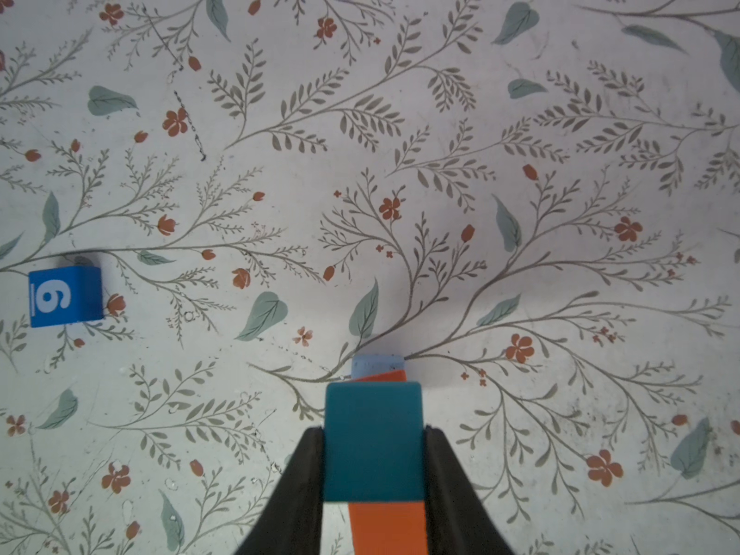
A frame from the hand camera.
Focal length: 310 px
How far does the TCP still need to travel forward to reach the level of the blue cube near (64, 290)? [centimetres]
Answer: Approximately 9.0 cm.
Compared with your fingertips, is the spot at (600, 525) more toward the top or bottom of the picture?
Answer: Bottom.
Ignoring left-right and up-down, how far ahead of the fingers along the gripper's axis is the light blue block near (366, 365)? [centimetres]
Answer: Approximately 6.5 cm.
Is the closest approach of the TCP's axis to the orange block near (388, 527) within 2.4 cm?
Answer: No.
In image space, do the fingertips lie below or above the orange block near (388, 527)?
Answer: Above.
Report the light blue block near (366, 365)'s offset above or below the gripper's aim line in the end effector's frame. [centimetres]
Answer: 2.9 cm down.
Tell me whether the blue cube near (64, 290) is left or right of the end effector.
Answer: Left.
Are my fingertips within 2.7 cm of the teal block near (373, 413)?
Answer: Yes.
